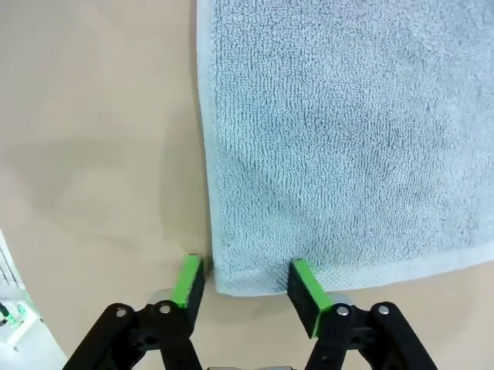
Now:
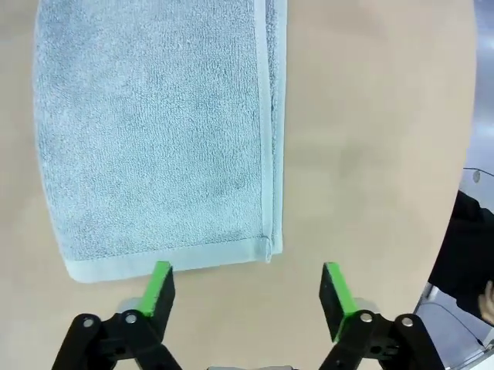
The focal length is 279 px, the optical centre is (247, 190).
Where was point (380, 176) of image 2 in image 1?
out of view
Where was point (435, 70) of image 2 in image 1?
out of view
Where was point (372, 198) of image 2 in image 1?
out of view
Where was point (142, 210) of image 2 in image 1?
[467, 197]
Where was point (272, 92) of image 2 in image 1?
out of view
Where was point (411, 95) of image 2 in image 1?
out of view
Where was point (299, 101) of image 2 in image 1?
out of view
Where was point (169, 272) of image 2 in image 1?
on the gripper
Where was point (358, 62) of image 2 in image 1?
out of view
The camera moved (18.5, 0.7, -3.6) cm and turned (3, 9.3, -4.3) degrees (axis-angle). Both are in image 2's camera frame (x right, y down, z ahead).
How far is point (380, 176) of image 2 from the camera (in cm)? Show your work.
In image 1: out of view, so can't triangulate
Depth by eye ~ 20.5 cm
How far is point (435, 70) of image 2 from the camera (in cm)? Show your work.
In image 1: out of view, so can't triangulate
Depth by eye ~ 18.5 cm
